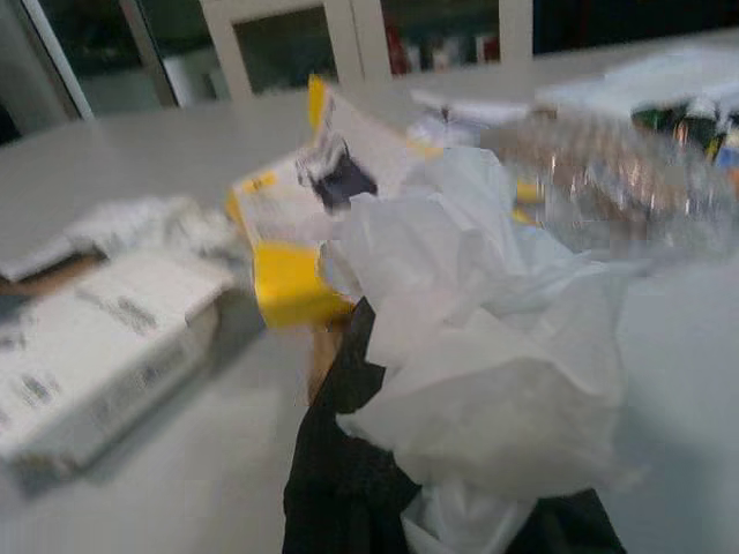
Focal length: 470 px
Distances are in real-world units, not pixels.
measured distance pixel (336, 384) to pixel (671, 141):
23.6cm.
pixel (734, 534) observed depth:
10.9cm.
distance camera to pixel (245, 76):
113.0cm.
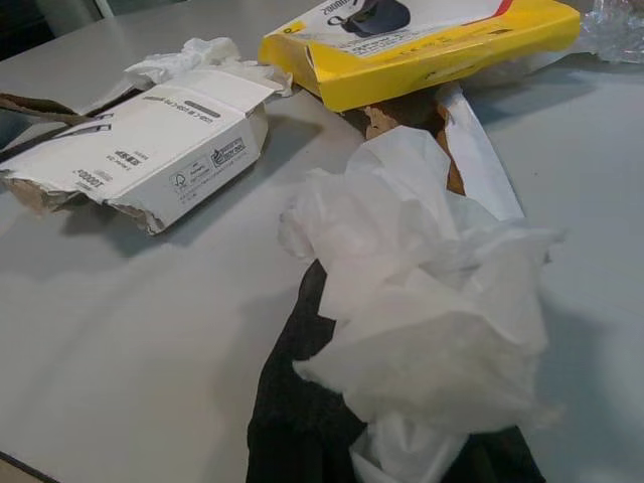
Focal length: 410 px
measured distance the white carton at pixel (151, 140) to pixel (117, 314):
7.1cm.
pixel (206, 418) observed depth:
9.8cm.
distance camera to the white carton at pixel (151, 140):
16.2cm.
